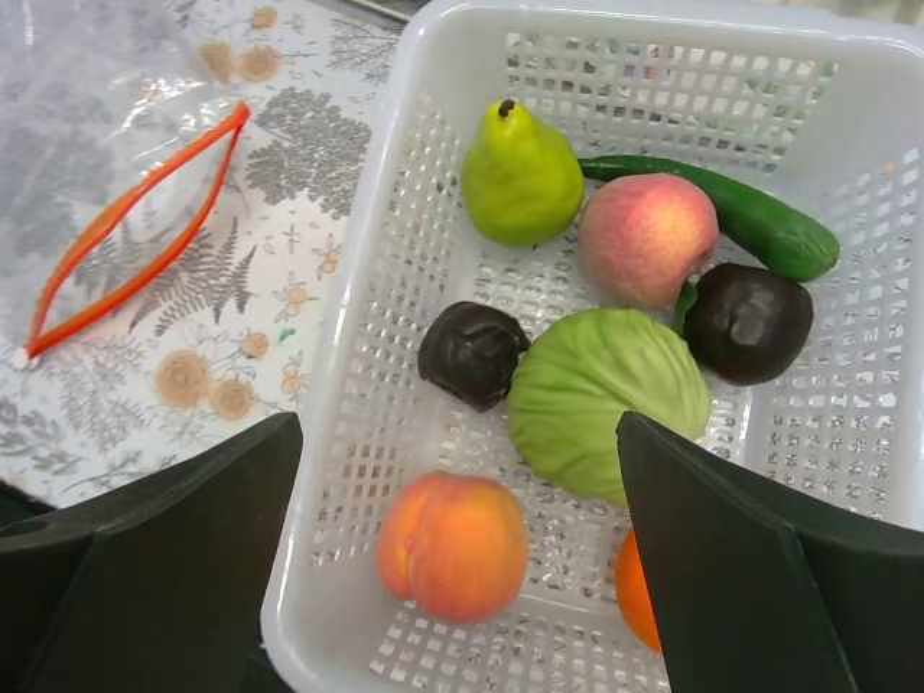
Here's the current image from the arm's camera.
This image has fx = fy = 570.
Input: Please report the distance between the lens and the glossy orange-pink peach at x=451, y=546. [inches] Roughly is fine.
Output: 10 inches
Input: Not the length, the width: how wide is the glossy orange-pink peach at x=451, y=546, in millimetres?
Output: 74 millimetres
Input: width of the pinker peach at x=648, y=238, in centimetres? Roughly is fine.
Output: 7 centimetres
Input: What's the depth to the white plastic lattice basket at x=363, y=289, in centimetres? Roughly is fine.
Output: 28 centimetres
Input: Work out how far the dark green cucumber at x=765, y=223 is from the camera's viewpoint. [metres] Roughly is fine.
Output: 0.29 metres
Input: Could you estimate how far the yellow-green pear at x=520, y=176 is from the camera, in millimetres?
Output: 297 millimetres
